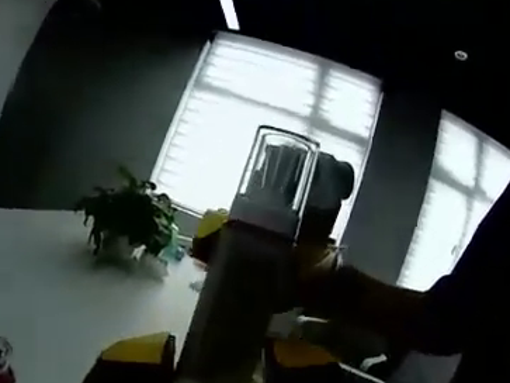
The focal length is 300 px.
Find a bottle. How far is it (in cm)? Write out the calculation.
Location: (250, 266)
Edge pixels: (209, 262), (290, 288)
Span in pixels = √((290 − 209)² + (288 − 262)²) = 85 px
Physical span ≈ 3.1 cm
Depth = focal length × physical span ÷ span in pixels = 300 × 3.1 ÷ 85 = 10.9 cm
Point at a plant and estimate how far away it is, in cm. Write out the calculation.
Location: (132, 211)
Edge pixels: (102, 187), (154, 254)
Span in pixels = √((154 − 102)² + (254 − 187)²) = 85 px
Physical span ≈ 32.9 cm
Depth = focal length × physical span ÷ span in pixels = 300 × 32.9 ÷ 85 = 116.1 cm
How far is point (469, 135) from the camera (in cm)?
213.5
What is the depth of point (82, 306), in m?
0.679
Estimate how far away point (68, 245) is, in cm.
104.8
